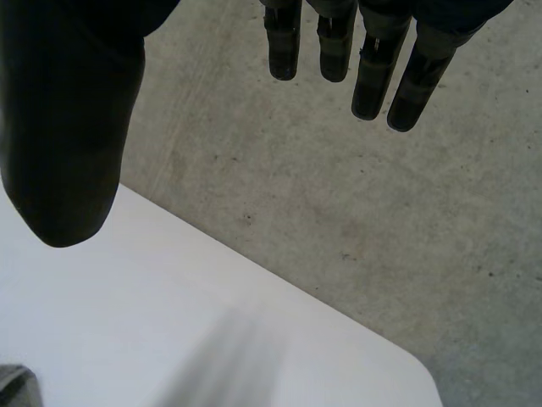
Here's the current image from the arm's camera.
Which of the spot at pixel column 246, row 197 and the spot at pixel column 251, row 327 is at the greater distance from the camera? the spot at pixel column 246, row 197
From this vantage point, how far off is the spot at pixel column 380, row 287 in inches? 24.8 inches
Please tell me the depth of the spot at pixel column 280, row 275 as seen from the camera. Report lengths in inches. 26.4 inches
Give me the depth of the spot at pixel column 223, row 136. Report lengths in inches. 25.4 inches
